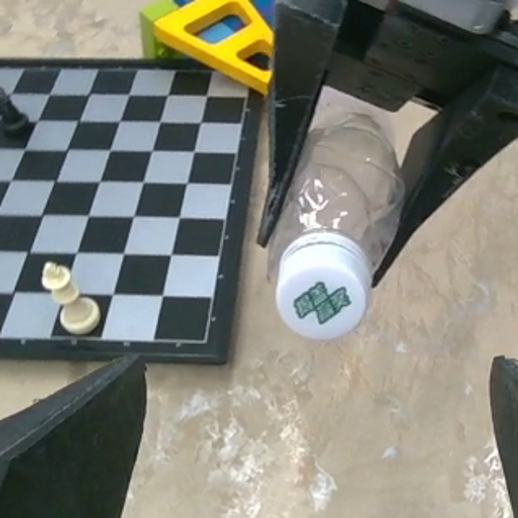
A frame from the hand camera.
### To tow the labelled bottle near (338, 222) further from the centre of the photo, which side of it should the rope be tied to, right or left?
right

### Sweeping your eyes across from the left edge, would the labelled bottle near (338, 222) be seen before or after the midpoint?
after

